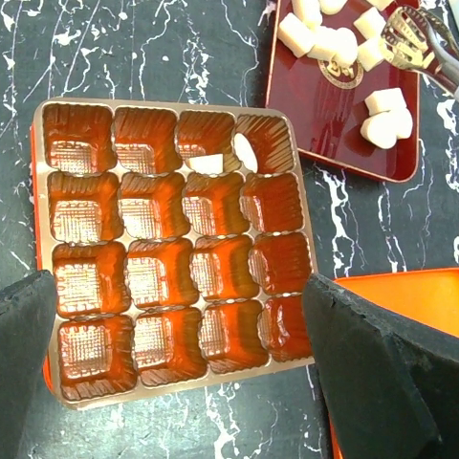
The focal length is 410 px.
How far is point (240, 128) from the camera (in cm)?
30.9
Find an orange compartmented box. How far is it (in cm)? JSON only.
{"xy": [176, 246], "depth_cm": 28.7}
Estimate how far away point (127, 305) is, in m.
0.249
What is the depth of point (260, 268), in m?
0.322
